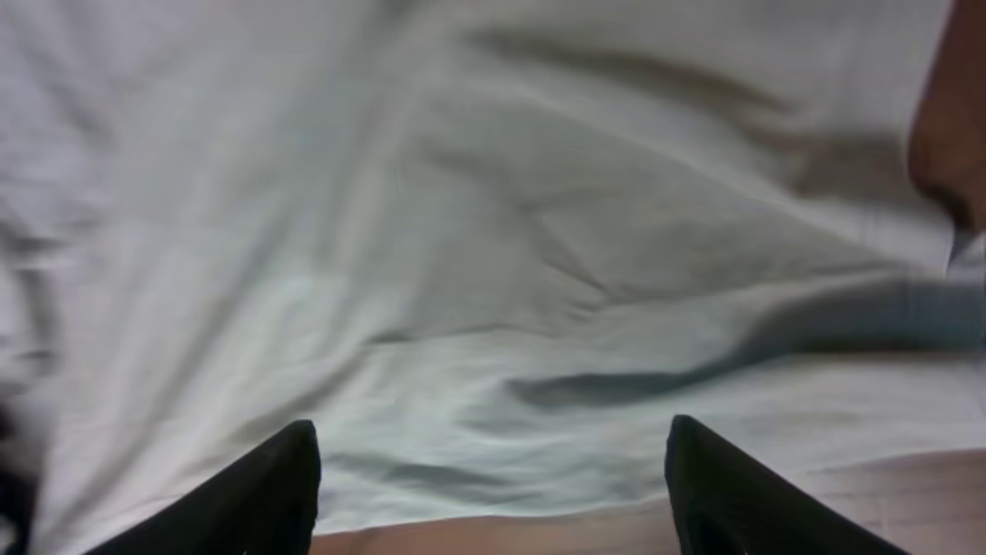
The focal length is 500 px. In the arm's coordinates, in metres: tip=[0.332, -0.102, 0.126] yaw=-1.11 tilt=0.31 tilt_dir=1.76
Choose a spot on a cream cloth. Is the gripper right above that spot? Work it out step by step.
Cream cloth: at (464, 232)
Spot straight below the gripper: (583, 252)
Gap right in the image ≈ -0.056 m
Gap up in the image ≈ 0.004 m
Image right, in the arm's axes = (cos(yaw), sin(yaw)) = (cos(-1.11), sin(-1.11)) = (0.445, -0.896)
Image up, in the arm's axes = (-sin(yaw), cos(yaw)) = (0.896, 0.445)
Move = gap right × image right + gap up × image up = -0.056 × (0.445, -0.896) + 0.004 × (0.896, 0.445) = (-0.021, 0.052) m
Goal = tip + move = (0.332, -0.102) + (-0.021, 0.052) = (0.311, -0.050) m
Distance to move = √((-0.021)² + 0.052²) = 0.056 m
Lined up (within 0.02 m)? 0.056 ≥ 0.02, so no
